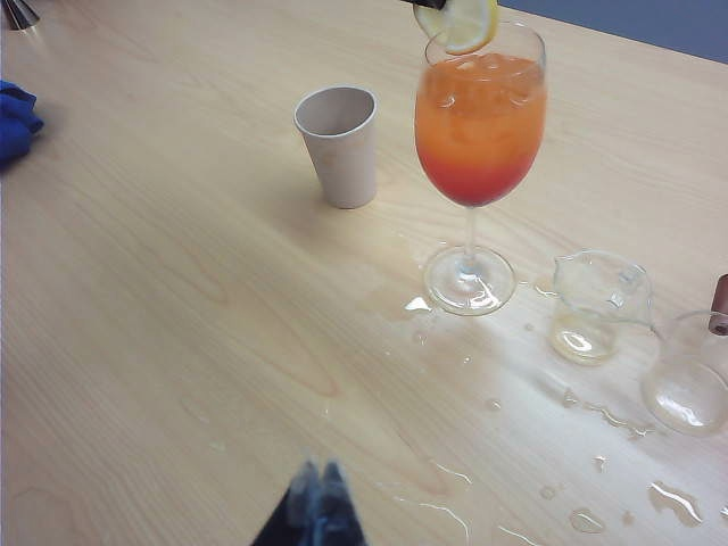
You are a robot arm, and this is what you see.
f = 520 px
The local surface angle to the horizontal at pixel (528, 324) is 0 deg.
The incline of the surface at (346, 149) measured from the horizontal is 80 deg.
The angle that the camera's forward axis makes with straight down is 40 deg.
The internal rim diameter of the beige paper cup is 7 centimetres.
